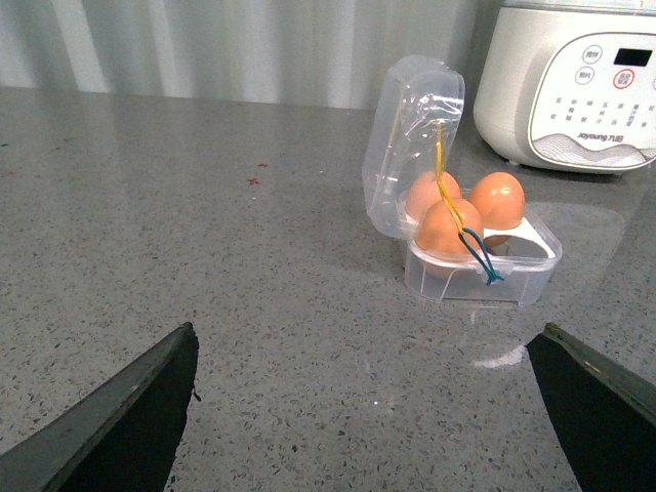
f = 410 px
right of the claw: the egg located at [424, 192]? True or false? True
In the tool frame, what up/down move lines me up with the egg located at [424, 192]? Down 3.0 cm
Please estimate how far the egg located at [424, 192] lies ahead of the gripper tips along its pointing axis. Approximately 17.4 cm
